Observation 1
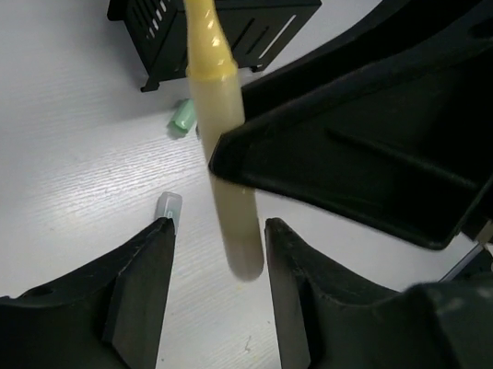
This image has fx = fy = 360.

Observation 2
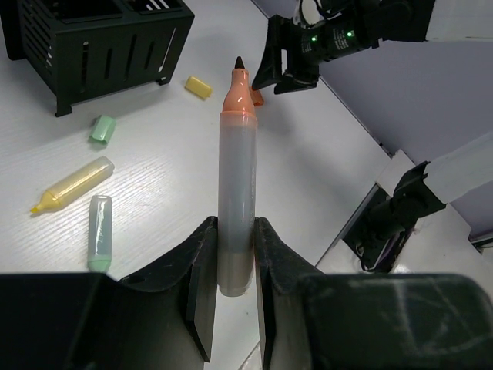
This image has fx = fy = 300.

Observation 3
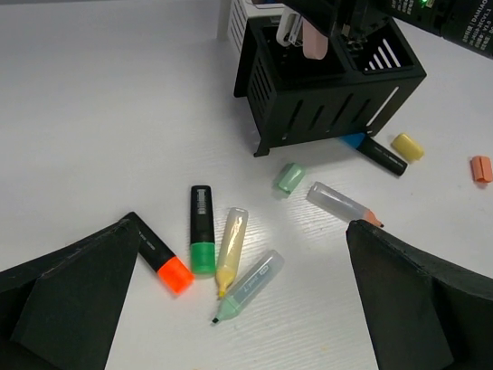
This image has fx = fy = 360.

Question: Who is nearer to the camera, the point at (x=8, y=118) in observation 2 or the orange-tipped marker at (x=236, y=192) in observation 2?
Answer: The closer one is the orange-tipped marker at (x=236, y=192) in observation 2.

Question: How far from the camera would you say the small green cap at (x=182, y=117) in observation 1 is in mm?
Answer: That's 400 millimetres.

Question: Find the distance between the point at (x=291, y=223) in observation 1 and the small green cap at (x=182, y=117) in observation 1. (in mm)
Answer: Close to 181 millimetres.

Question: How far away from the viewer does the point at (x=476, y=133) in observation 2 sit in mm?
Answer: I'd estimate 661 millimetres.

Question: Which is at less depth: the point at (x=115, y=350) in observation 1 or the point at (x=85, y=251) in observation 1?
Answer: The point at (x=115, y=350) in observation 1, I think.

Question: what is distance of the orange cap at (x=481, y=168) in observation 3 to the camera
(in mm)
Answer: Looks like 500 millimetres.

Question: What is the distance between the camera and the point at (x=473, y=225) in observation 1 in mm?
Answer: The depth is 120 millimetres.

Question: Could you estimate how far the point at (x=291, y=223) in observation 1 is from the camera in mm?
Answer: 442 millimetres.

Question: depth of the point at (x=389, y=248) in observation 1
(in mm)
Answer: It's 511 millimetres away.

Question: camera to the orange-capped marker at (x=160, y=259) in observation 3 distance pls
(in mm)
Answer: Approximately 374 millimetres.

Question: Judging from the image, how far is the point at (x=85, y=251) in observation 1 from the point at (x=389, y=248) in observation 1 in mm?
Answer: I'd say 396 millimetres.

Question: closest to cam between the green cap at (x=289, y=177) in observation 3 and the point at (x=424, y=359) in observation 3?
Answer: The nearer one is the point at (x=424, y=359) in observation 3.

